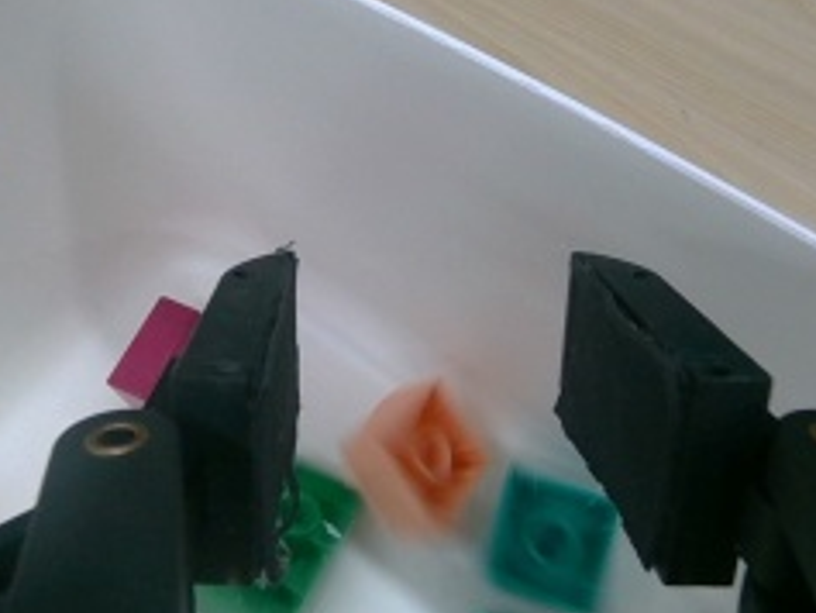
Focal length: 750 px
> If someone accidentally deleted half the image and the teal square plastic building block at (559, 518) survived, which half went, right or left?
left
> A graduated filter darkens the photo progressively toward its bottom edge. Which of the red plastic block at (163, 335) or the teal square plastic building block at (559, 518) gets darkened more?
the teal square plastic building block
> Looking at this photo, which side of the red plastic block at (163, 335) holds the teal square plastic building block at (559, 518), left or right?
right
